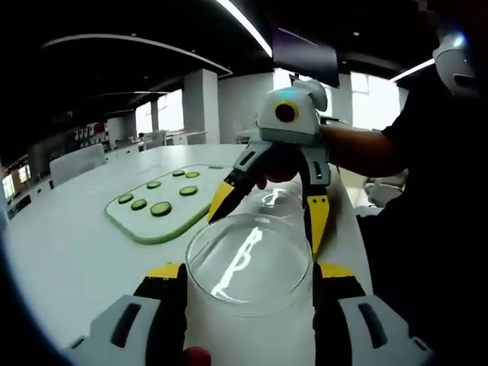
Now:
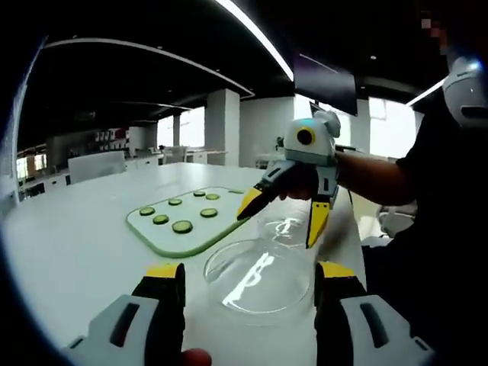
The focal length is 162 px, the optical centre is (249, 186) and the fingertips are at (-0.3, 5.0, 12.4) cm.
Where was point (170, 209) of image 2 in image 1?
[148, 192]
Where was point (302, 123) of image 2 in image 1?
[281, 96]
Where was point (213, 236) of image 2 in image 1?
[193, 215]
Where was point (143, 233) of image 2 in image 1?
[121, 222]
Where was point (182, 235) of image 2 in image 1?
[161, 218]
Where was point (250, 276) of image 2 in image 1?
[240, 257]
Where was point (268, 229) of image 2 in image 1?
[253, 202]
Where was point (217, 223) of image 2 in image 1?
[198, 200]
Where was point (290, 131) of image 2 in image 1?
[265, 106]
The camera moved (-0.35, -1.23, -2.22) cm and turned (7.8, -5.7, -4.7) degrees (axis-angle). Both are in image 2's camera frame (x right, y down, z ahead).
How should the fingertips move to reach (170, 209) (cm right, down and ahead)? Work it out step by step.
Same point in image 1: (148, 192)
Lens distortion: too large to triangulate
Depth by eye ≈ 29.8 cm
Right of the camera ≈ -16.0 cm
Down from the camera ≈ 4.7 cm
Offset = (right, down, depth) - fingertips = (-16.0, 4.7, 29.8) - (-0.3, 5.0, 12.4) = (-15.7, -0.3, 17.4) cm
Between the fingers? no
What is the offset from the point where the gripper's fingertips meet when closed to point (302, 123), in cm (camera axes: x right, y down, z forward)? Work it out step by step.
Same point in image 1: (281, 96)
Lens distortion: too large to triangulate
Depth by eye ≈ 20.6 cm
Right of the camera ≈ 7.4 cm
Down from the camera ≈ -8.7 cm
Offset = (right, down, depth) - fingertips = (7.4, -8.7, 20.6) - (-0.3, 5.0, 12.4) = (7.7, -13.7, 8.2) cm
Between the fingers? no
